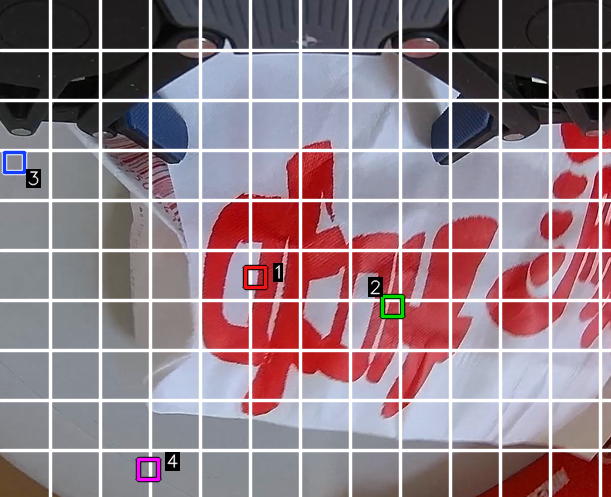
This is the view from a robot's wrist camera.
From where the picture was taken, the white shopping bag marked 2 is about 17 cm away.
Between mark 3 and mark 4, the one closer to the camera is mark 3.
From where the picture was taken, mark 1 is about 15 cm away.
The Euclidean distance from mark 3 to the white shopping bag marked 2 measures 20 cm.
